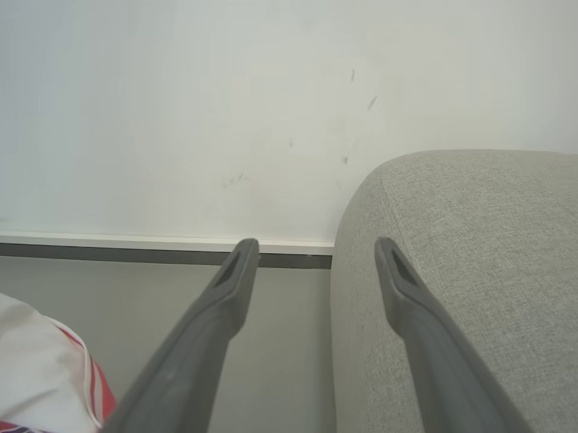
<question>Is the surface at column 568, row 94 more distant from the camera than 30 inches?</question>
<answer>no</answer>
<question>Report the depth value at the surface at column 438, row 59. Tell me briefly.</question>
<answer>Somewhere near 15.0 inches.</answer>
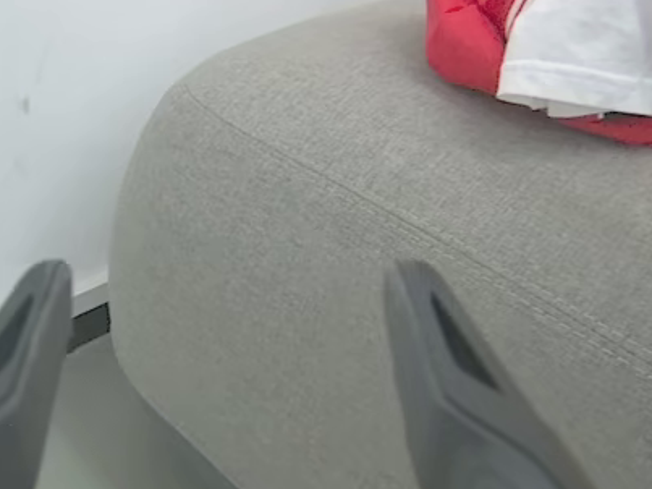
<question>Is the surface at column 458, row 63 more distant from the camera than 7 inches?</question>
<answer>yes</answer>
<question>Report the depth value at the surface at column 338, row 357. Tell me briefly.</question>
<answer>Somewhere near 15.6 inches.</answer>
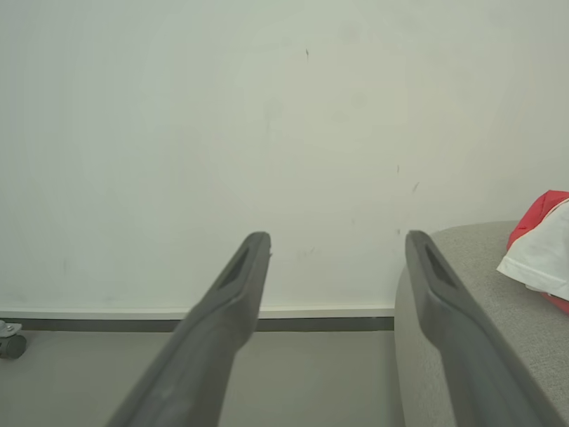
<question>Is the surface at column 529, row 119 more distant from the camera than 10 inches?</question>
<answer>yes</answer>
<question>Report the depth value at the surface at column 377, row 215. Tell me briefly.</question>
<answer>Somewhere near 25.3 inches.</answer>
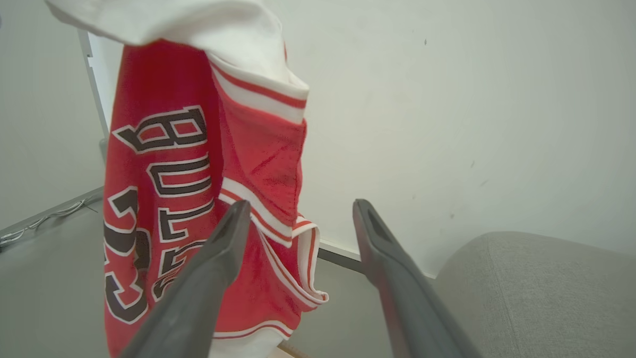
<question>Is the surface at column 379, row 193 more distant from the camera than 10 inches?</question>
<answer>yes</answer>
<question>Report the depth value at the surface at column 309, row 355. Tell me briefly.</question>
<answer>Somewhere near 20.3 inches.</answer>
